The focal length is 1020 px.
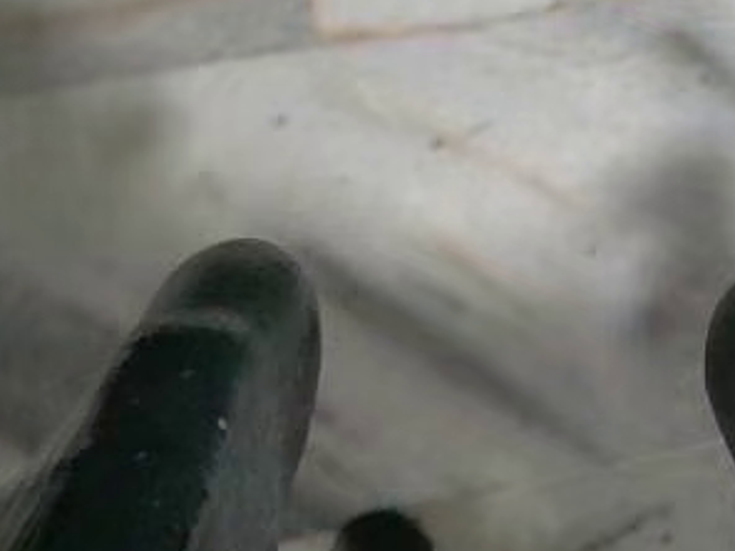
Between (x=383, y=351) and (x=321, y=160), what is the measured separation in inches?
5.34

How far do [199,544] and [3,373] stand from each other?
2.113 feet

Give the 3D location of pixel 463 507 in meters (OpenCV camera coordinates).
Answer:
(0.064, 0.150, 0.661)

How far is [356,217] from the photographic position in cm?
68.3

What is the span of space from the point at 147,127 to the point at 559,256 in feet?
0.96

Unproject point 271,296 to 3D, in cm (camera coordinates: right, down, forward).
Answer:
(-0.8, 0.2, 8.8)

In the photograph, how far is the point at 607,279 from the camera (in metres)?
0.69

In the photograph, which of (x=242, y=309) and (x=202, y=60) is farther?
(x=202, y=60)

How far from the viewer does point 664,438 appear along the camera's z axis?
671 millimetres

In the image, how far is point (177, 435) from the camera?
66mm

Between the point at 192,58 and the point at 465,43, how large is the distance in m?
0.19

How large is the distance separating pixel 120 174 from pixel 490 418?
29.3 cm

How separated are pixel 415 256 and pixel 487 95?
0.12m

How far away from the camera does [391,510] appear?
2.159 ft

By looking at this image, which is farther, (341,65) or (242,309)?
(341,65)

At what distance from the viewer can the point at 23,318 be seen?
670 mm

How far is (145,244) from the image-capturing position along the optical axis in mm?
676

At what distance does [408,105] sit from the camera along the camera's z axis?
69.4cm

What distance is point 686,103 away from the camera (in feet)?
2.31

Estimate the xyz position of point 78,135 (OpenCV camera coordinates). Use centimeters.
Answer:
(-19.1, -9.4, 68.4)

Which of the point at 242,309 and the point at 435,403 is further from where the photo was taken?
the point at 435,403
